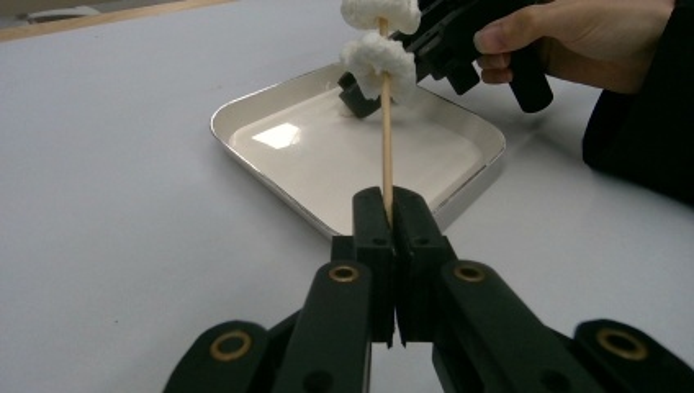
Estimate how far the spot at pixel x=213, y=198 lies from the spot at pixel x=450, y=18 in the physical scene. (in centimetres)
17.4 cm.
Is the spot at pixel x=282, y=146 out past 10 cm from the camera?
Yes.
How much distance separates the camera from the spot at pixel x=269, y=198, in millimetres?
202 mm.
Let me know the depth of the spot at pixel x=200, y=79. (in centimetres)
29.1 cm.
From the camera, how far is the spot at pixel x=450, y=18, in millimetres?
211 mm.
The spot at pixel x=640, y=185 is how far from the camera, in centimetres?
23.8 cm.
